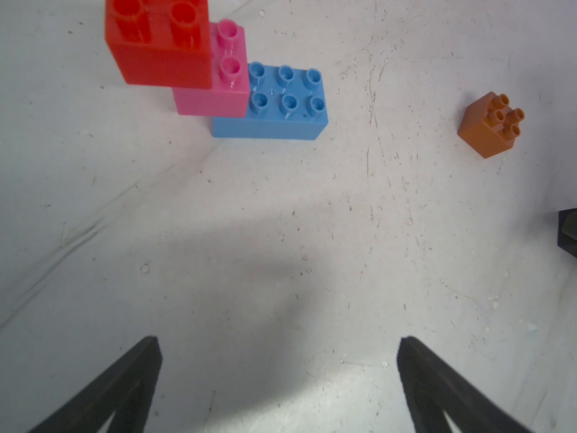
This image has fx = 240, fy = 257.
How do pixel (518, 316) and the joined red brick @ (159, 45) compare, which is closer to the camera? -> Should be the joined red brick @ (159, 45).
Need the farther of pixel (206, 129) and the orange brick @ (491, 125) from the camera. -> The orange brick @ (491, 125) lies farther out.
As seen in the photo, which lies farther from the camera: pixel (359, 16) or pixel (557, 53)? -> Pixel (557, 53), I'd say.
camera to pixel (453, 416) distance pls -> 0.069 m or so.
